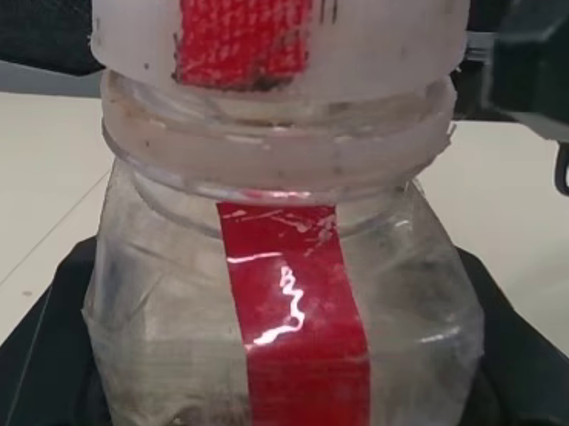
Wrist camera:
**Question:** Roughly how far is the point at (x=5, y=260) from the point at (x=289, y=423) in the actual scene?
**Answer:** around 39 cm

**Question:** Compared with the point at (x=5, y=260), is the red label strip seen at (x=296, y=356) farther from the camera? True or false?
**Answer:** false

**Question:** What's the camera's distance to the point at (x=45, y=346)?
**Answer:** around 6 cm

